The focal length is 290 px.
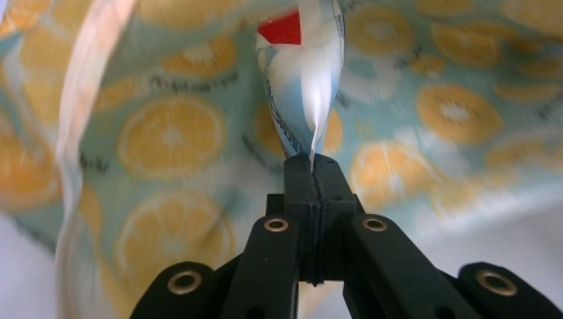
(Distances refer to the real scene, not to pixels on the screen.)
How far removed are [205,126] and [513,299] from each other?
0.13 meters

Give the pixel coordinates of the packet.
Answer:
(302,87)

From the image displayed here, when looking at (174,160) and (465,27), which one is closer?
(174,160)

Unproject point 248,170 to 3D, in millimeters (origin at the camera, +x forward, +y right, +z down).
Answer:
(140, -16, 5)

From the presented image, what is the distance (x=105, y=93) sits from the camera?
0.15m

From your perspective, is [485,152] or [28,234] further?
[485,152]

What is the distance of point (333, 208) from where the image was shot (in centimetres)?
7.8

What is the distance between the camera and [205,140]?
14.4 centimetres

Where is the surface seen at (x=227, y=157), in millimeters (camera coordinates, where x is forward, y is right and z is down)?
(141, -26, -1)

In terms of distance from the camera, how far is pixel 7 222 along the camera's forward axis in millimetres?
125

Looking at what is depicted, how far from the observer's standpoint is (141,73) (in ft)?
0.53

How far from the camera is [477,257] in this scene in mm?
135

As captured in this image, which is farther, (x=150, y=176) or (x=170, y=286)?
(x=150, y=176)

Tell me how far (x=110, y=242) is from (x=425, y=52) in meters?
0.21

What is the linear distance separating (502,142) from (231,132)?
147 mm

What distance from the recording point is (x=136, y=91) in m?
0.15

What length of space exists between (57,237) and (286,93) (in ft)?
0.37

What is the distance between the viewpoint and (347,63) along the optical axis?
179 mm
